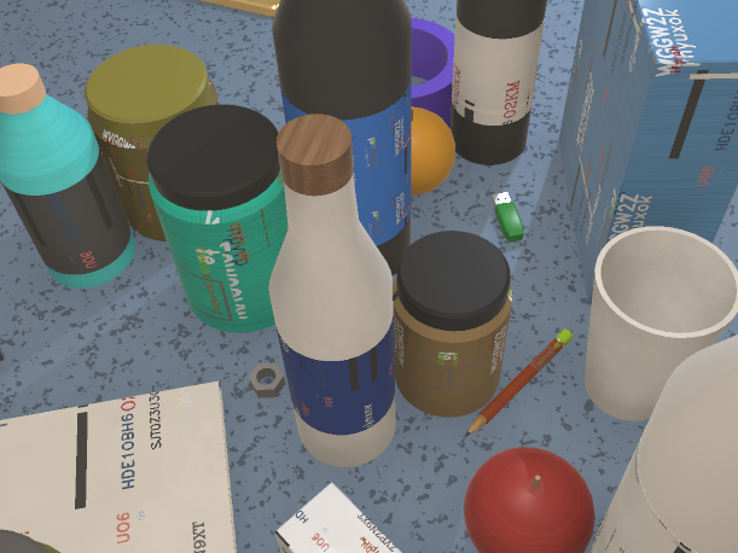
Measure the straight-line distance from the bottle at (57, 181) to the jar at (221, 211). about 0.118 meters
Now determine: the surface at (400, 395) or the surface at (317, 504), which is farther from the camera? the surface at (400, 395)
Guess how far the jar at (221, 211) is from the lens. about 0.469 meters
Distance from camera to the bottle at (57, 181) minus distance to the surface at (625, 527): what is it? about 0.160 meters
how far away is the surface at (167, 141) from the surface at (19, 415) about 0.200 meters
